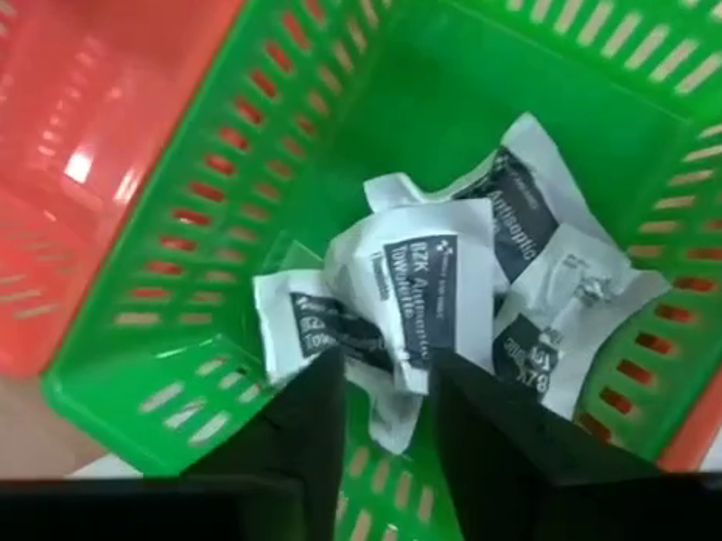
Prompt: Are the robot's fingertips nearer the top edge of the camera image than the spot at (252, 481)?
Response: Yes.

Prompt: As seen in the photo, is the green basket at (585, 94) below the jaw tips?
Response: No.

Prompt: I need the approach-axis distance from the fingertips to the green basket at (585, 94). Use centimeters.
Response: That'd be 5.3 centimeters.

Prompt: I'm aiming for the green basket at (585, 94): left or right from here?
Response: right

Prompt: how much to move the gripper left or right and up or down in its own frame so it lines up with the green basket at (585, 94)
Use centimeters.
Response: It's 5.6 centimeters to the right and 5.5 centimeters up.

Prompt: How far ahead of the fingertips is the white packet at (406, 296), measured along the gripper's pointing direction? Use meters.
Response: About 0.020 meters, forward only.

